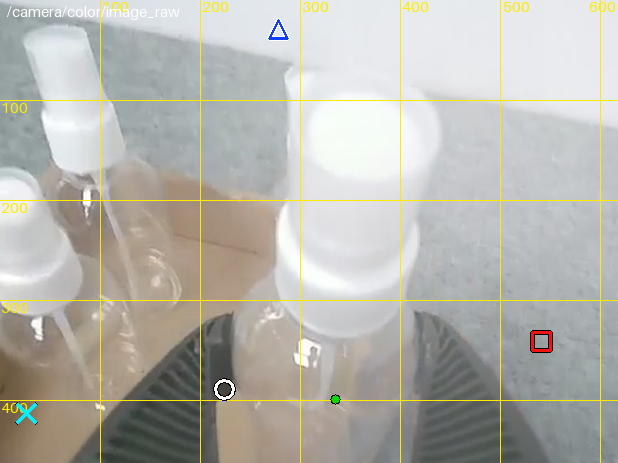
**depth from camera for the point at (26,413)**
0.251 m

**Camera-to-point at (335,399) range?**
0.118 m

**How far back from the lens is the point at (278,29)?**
0.407 m

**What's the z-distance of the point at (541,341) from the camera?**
0.292 m

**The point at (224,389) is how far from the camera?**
0.123 m

